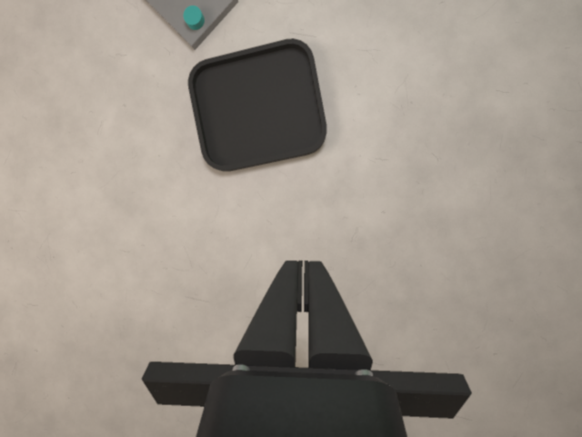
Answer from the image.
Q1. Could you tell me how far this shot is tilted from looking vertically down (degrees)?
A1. 5

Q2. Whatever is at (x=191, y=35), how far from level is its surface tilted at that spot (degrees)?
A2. 1

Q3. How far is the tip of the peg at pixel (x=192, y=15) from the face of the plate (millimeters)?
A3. 8

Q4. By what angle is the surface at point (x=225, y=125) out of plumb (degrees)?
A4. 90

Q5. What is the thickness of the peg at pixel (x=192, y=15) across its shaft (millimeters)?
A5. 19

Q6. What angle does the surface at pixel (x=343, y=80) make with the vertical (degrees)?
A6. 90

